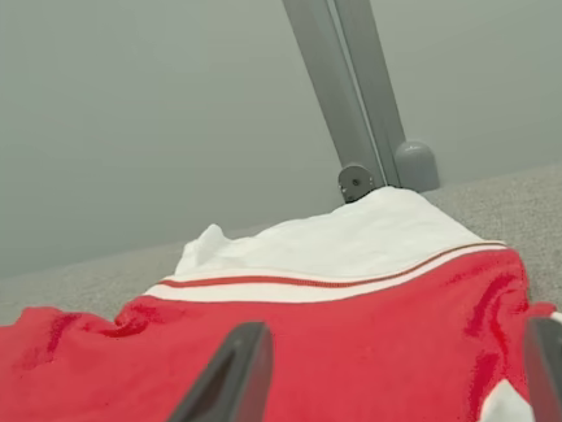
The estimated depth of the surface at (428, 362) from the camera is 0.202 meters.
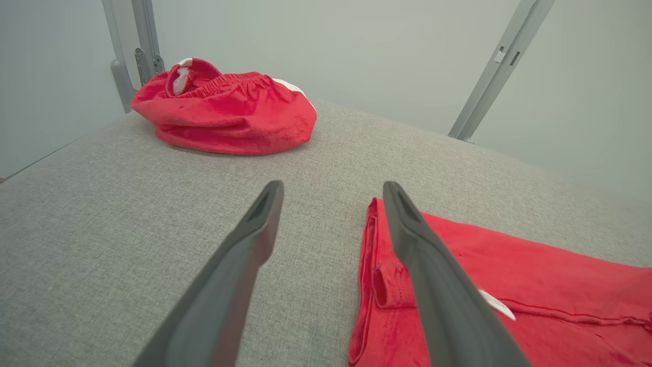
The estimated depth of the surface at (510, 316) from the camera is 0.180 meters.
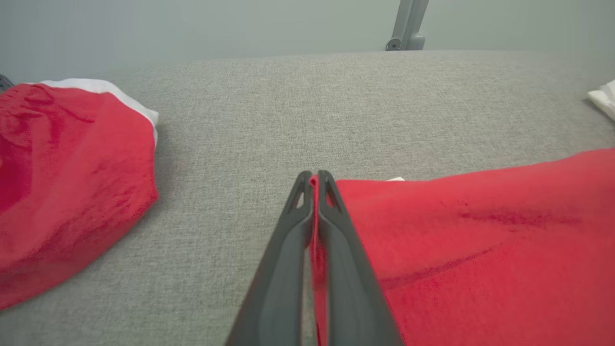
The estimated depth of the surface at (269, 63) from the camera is 0.252 meters.
